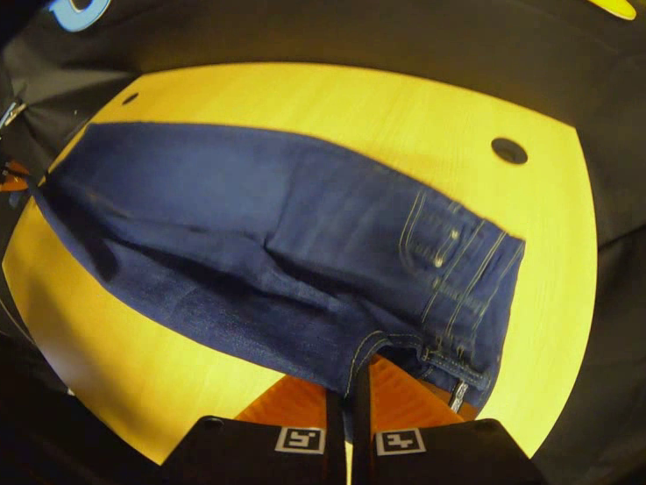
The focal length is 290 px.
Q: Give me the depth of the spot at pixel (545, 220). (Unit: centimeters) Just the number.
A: 24.8
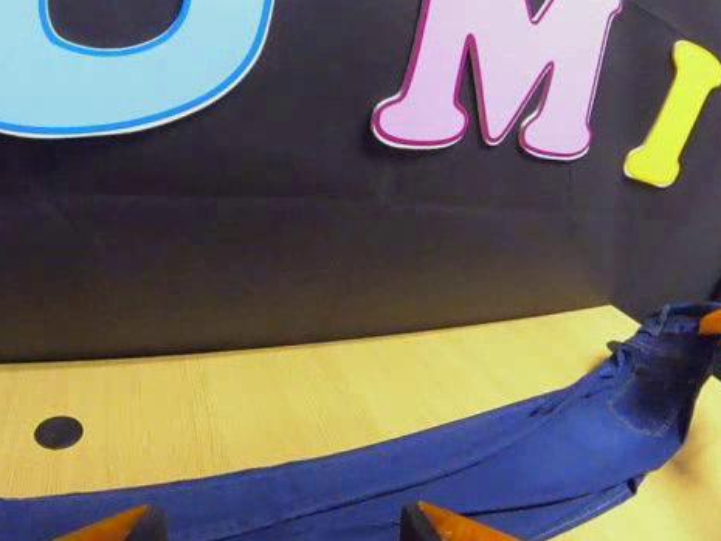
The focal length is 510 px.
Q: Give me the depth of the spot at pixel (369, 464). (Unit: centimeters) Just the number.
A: 46.3
